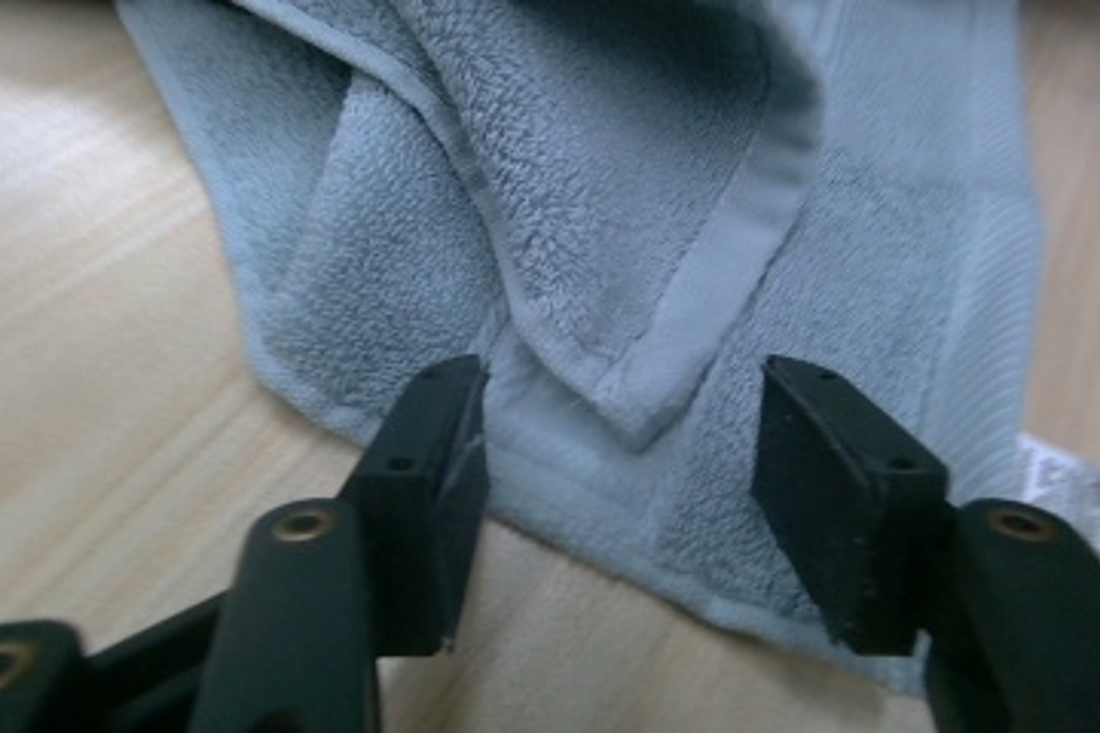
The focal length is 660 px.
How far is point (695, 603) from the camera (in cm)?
10.5
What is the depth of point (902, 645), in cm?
7.3
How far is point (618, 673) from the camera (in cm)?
10.1
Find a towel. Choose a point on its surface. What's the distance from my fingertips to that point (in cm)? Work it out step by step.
Where the fingertips would meet: pixel (619, 404), depth ≈ 11.2 cm
Towel: pixel (624, 193), depth ≈ 13.2 cm
Ahead = object depth − fingertip depth = 13.2 − 11.2 = 2.0 cm
Right of the fingertips ≈ 0.3 cm
Down from the fingertips ≈ -4.1 cm
Straight-line distance = √(ahead² + right² + down²) = √(2.0² + 0.3² + (-4.1)²) = 4.6 cm
